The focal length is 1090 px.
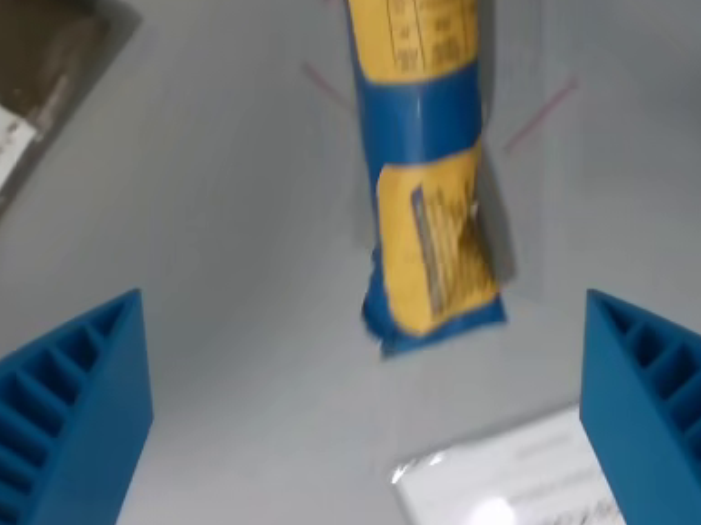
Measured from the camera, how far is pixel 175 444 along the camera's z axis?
352 millimetres

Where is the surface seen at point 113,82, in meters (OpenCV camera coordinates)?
(-0.066, -0.050, 0.310)

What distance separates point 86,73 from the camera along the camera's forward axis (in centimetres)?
30.9

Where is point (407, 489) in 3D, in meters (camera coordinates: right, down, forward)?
(0.019, 0.074, 0.355)

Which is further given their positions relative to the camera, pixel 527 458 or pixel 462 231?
pixel 527 458

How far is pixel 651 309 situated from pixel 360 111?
110 millimetres

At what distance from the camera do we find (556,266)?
1.072 ft

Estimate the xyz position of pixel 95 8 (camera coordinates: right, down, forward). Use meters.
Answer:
(-0.069, -0.069, 0.303)

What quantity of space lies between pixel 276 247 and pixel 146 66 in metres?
0.063

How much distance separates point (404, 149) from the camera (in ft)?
0.927

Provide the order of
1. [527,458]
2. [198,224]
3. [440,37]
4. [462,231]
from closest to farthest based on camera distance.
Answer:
[440,37] → [462,231] → [198,224] → [527,458]

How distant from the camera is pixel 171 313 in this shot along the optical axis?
0.335 m

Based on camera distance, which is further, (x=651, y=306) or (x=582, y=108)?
(x=651, y=306)

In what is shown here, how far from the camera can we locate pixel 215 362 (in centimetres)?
34.1

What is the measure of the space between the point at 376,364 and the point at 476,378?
3.2 cm

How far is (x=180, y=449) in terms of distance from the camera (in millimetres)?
352

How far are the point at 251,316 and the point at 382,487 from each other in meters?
0.073

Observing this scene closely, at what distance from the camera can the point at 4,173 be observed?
1.043 feet

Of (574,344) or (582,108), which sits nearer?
(582,108)

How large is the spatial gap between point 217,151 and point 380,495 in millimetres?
125

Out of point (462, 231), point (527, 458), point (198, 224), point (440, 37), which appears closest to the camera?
point (440, 37)

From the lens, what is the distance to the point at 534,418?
346 millimetres
